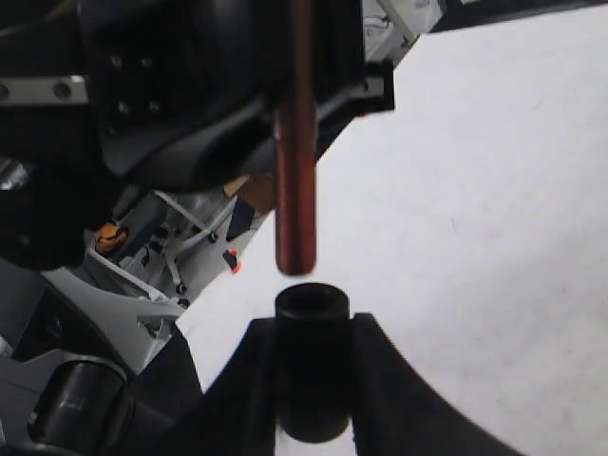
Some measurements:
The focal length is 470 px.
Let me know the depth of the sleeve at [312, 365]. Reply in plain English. It's roughly 10.1cm from the lens.
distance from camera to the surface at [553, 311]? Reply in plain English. Close to 31.5cm.
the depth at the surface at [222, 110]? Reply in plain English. I'd estimate 11.8cm.
